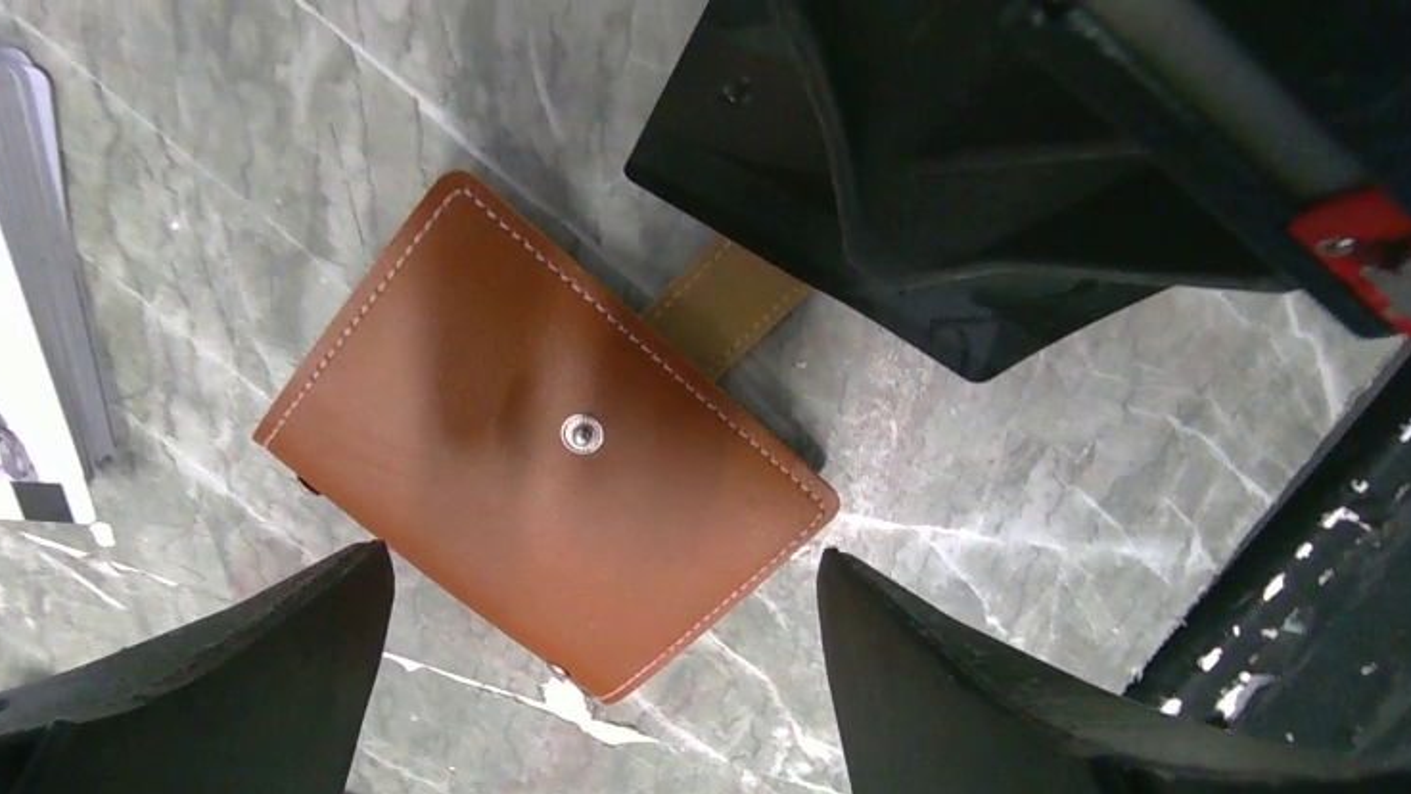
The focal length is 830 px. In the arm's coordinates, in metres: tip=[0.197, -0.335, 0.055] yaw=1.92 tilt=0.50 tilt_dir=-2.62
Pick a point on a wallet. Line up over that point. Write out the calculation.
Wallet: at (505, 426)
Spot straight below the gripper: (623, 485)
Error right in the picture: about -0.024 m
Error up in the picture: about 0.014 m
Picture right, in the arm's axes = (cos(yaw), sin(yaw)) = (cos(1.92), sin(1.92)) = (-0.342, 0.940)
Picture up, in the arm's axes = (-sin(yaw), cos(yaw)) = (-0.940, -0.342)
Move = error right * picture right + error up * picture up = -0.024 * (-0.342, 0.940) + 0.014 * (-0.940, -0.342) = (-0.005, -0.027) m
Goal = tip + move = (0.197, -0.335) + (-0.005, -0.027) = (0.192, -0.362) m
Length of the move = sqrt((-0.005)^2 + (-0.027)^2) = 0.027 m
Lined up already (within 0.02 m)? 0.027 >= 0.02, so no
